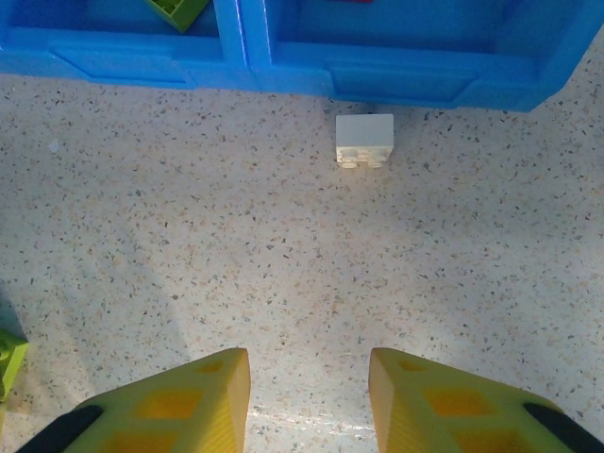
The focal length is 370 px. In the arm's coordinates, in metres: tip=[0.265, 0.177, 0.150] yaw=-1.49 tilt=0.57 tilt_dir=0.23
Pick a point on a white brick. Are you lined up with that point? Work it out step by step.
White brick: at (364, 140)
Going straight down, the gripper lands at: (329, 309)
Offset right in the image: about 0.023 m
Offset up in the image: about 0.095 m
Image right, in the arm's axes = (cos(yaw), sin(yaw)) = (cos(-1.49), sin(-1.49)) = (0.081, -0.997)
Image up, in the arm's axes = (-sin(yaw), cos(yaw)) = (0.997, 0.081)
Move = offset right * image right + offset up * image up = 0.023 * (0.081, -0.997) + 0.095 * (0.997, 0.081) = (0.097, -0.015) m
Target = tip + move = (0.265, 0.177) + (0.097, -0.015) = (0.362, 0.162) m
Distance to move = sqrt(0.097^2 + (-0.015)^2) = 0.098 m
Lined up (within 0.02 m)? 0.098 >= 0.02, so no
